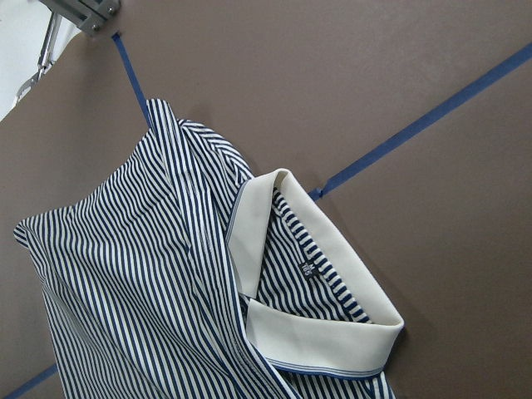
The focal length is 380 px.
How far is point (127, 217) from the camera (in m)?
0.436
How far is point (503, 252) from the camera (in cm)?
26.4
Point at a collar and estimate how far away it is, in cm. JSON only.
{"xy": [344, 349], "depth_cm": 28.9}
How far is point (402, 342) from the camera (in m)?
0.283
